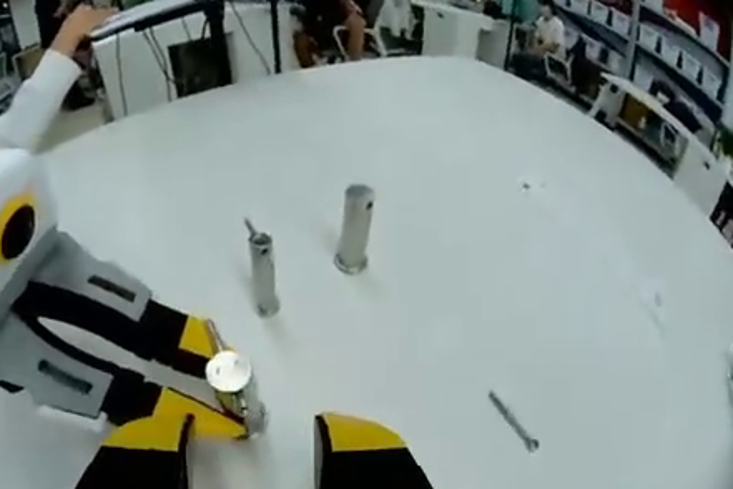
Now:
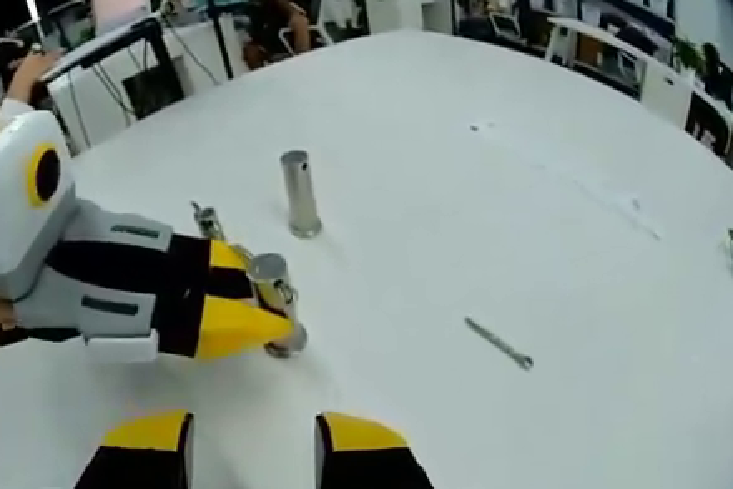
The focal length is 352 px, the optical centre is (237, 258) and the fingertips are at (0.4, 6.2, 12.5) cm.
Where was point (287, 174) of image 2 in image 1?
[348, 207]
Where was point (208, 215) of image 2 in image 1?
[264, 243]
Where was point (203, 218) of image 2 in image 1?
[258, 246]
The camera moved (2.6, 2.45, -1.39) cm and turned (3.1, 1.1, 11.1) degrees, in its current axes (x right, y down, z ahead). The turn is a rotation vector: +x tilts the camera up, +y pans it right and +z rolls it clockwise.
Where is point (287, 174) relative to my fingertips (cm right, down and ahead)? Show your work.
Match in image 1: (348, 207)
Lens distortion: small
Without the rotation = (348, 207) rotated by (-3.1, -1.1, -11.1) degrees = (330, 207)
Disparity in x = 330 - 287 = 43 px
Pixels from centre = 330 - 237 = 93 px
Depth = (focal length * move right - pixels from centre * move ahead) / disparity = (352 * 2.6 - 93 * (-1.39)) / 43 = (915.2 - (-129.27)) / 43 = 1044.47 / 43 = 24.3 cm
Right of the camera ~ 3.5 cm
Down from the camera ~ -6.0 cm
Offset = (right, down, depth) - fingertips = (3.5, -6.0, 24.3) - (0.4, 6.2, 12.5) = (3.1, -12.2, 11.8) cm
Between the fingers? no
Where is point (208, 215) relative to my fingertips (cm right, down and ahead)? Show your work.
Match in image 1: (264, 243)
Lens distortion: small
Without the rotation = (264, 243) rotated by (-3.1, -1.1, -11.1) degrees = (256, 258)
Disparity in x = 256 - 208 = 48 px
Pixels from centre = 256 - 237 = 19 px
Depth = (focal length * move right - pixels from centre * move ahead) / disparity = (352 * 2.6 - 19 * (-1.39)) / 48 = (915.2 - (-26.41)) / 48 = 941.61 / 48 = 19.6 cm
Right of the camera = (x - centre x) * depth / focal length = (208 - 237) * 19.6 / 352 = -1.6 cm
Down from the camera = (y - centre y) * depth / focal length = (215 - 258) * 19.6 / 352 = -2.4 cm
Offset = (right, down, depth) - fingertips = (-1.6, -2.4, 19.6) - (0.4, 6.2, 12.5) = (-2.0, -8.6, 7.1) cm
Between the fingers? no
